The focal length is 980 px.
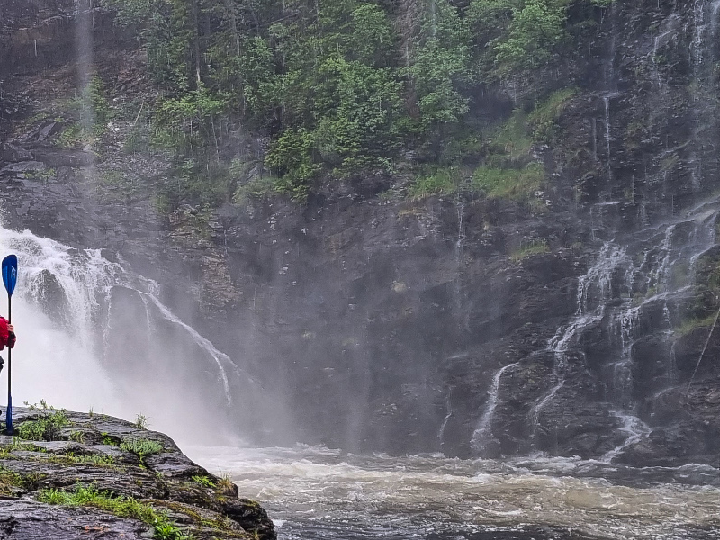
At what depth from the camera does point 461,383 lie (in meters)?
21.5

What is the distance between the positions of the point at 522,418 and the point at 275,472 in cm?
551

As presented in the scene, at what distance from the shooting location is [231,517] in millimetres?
8117

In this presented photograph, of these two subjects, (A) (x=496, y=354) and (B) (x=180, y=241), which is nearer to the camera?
(A) (x=496, y=354)

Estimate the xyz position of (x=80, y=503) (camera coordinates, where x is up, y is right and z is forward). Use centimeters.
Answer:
(-152, -180, 612)

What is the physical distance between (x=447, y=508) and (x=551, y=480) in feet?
10.7

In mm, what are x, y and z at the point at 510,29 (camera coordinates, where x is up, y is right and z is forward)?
(5533, 3368, 23391)

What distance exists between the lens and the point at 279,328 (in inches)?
944

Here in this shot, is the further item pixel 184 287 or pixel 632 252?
pixel 184 287

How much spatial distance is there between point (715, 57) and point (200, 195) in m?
12.5

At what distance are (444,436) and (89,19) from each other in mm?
17563

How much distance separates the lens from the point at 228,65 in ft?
89.2

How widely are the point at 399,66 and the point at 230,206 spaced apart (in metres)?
5.55

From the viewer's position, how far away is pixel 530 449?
20414 mm

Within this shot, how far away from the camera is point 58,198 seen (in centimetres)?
2640

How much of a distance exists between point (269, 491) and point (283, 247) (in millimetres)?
9713

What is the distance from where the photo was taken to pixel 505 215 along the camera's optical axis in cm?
2192

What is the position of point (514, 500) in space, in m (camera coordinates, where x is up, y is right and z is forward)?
(-3.46, 2.25, 15.24)

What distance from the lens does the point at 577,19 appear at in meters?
23.5

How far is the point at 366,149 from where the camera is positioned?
78.3 ft
